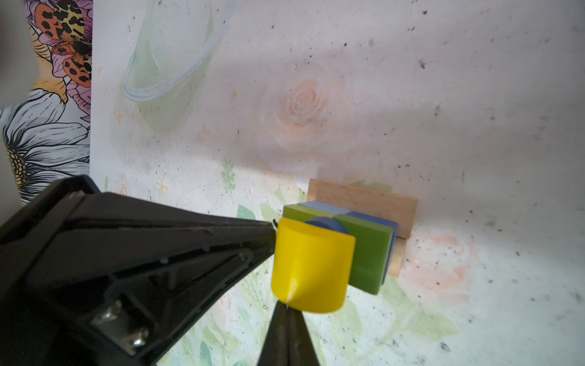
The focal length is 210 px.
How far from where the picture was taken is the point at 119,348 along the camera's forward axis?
0.080 m

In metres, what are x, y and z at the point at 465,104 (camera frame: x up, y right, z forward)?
(0.051, 0.108, 0.124)

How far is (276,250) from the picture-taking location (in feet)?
0.298

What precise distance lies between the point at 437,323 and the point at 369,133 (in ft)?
0.421

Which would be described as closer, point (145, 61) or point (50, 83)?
point (145, 61)

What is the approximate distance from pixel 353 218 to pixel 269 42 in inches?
7.11

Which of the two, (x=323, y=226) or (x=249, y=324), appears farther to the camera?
(x=249, y=324)

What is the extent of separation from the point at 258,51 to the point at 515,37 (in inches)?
7.35

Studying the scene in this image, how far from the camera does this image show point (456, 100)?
12.6 cm

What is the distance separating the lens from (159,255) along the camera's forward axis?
2.90 inches

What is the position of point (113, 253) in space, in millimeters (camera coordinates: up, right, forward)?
(-19, -58, 69)

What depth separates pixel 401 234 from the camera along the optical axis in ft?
0.430

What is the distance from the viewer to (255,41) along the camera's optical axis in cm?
20.6

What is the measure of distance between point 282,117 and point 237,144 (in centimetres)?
6.1

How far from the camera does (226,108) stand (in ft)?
0.758

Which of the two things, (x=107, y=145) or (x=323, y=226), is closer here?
(x=323, y=226)

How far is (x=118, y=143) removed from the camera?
0.383 m
